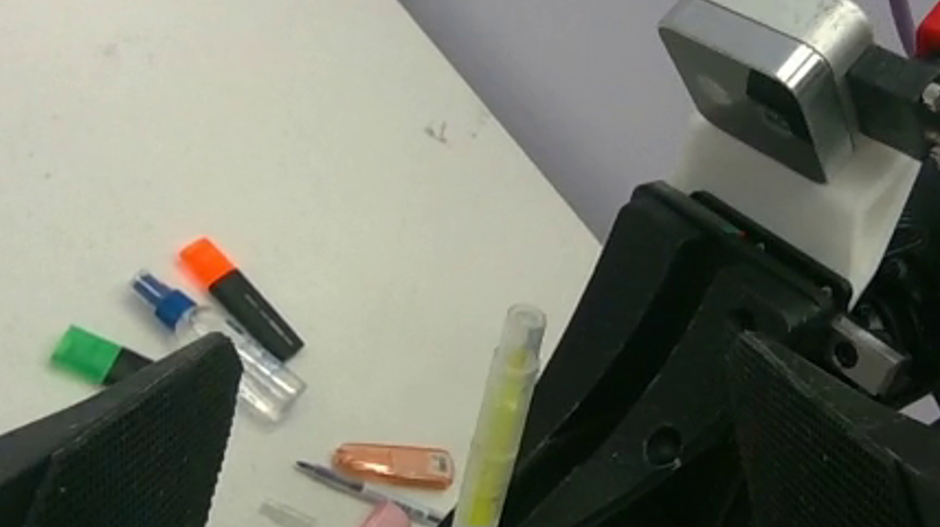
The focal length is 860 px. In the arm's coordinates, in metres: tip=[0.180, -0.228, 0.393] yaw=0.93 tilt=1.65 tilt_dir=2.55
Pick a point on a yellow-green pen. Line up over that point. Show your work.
Yellow-green pen: at (515, 369)
Spot straight below the gripper: below the image
Offset right in the image ≈ 0.016 m
Offset up in the image ≈ 0.019 m
Image right, in the arm's axes = (cos(yaw), sin(yaw)) = (cos(0.93), sin(0.93)) = (0.598, 0.802)
Image up, in the arm's axes = (-sin(yaw), cos(yaw)) = (-0.802, 0.598)
Move = offset right × image right + offset up × image up = 0.016 × (0.598, 0.802) + 0.019 × (-0.802, 0.598) = (-0.006, 0.024) m
Goal = tip + move = (0.180, -0.228) + (-0.006, 0.024) = (0.174, -0.204) m
Length of the move = √((-0.006)² + 0.024²) = 0.025 m
Lined up to begin with (within 0.02 m)? 0.025 ≥ 0.02, so no
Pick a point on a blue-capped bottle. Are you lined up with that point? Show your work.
Blue-capped bottle: at (271, 385)
Spot straight below the gripper: below the image
Offset right in the image ≈ 0.035 m
Offset up in the image ≈ 0.253 m
Image right, in the arm's axes = (cos(yaw), sin(yaw)) = (cos(0.93), sin(0.93)) = (0.598, 0.802)
Image up, in the arm's axes = (-sin(yaw), cos(yaw)) = (-0.802, 0.598)
Move = offset right × image right + offset up × image up = 0.035 × (0.598, 0.802) + 0.253 × (-0.802, 0.598) = (-0.182, 0.179) m
Goal = tip + move = (0.180, -0.228) + (-0.182, 0.179) = (-0.002, -0.049) m
Length of the move = √((-0.182)² + 0.179²) = 0.255 m
Lined up (within 0.02 m)? 0.255 ≥ 0.02, so no
